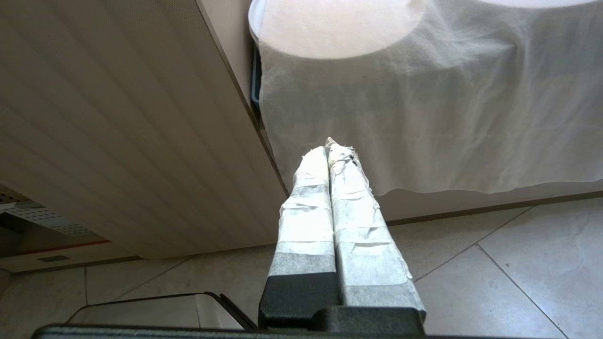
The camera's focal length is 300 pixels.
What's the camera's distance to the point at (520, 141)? Somewhere near 478 millimeters.
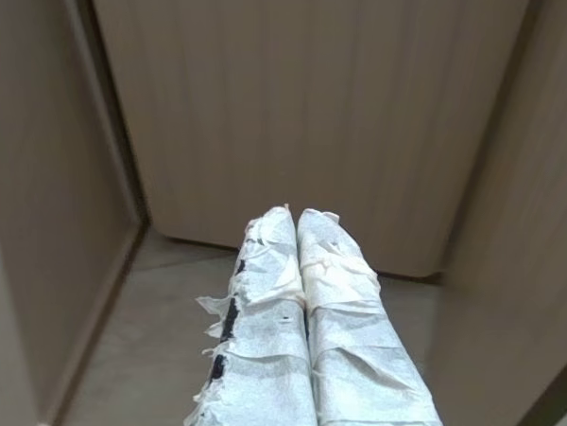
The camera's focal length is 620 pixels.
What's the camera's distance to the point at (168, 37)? Somewhere near 659 millimeters.
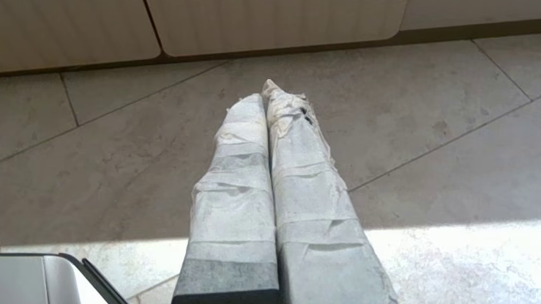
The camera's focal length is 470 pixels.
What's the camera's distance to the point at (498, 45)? Somewhere near 895 millimeters.
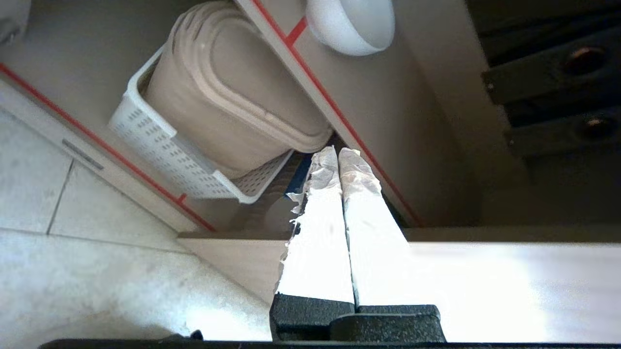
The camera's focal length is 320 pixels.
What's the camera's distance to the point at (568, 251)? Somewhere near 215 millimeters.
